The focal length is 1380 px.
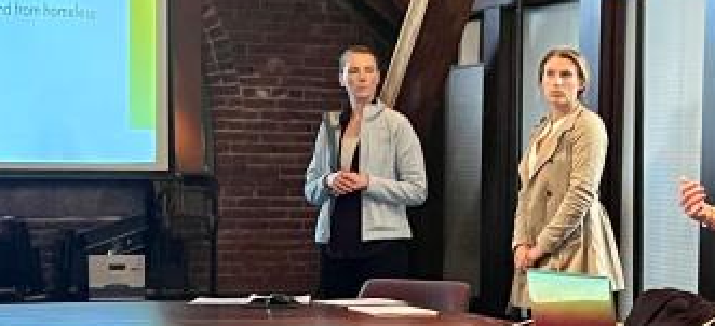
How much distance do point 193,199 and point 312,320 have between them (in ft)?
12.3

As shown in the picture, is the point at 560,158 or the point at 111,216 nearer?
the point at 560,158

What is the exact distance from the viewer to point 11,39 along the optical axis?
20.0 ft

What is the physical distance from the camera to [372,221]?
5280mm

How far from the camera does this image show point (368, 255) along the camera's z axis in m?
5.30

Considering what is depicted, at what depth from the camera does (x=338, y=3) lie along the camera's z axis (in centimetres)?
744

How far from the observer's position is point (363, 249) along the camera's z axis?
530cm

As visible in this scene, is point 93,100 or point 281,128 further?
point 281,128

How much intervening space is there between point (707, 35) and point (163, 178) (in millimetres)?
2706

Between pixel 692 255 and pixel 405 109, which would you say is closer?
pixel 692 255

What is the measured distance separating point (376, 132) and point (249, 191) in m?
2.13

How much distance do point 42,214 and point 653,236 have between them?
3.00 meters

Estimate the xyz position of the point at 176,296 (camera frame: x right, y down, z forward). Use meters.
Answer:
(-0.89, 0.66, 6.73)

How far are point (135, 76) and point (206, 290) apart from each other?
1.37 meters

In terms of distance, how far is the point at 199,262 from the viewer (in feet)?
23.3

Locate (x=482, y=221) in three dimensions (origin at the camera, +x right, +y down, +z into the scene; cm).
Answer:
(60, 28, 672)

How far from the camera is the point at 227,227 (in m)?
7.31

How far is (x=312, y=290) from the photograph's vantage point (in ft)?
24.5

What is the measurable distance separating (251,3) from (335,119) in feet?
6.40

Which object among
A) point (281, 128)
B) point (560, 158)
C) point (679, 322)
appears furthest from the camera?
point (281, 128)

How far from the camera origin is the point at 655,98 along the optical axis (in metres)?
5.75

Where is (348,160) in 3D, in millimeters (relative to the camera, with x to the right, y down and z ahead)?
(-34, -9, 5355)

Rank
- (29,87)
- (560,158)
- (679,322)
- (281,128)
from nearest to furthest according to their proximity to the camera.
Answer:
(679,322)
(560,158)
(29,87)
(281,128)
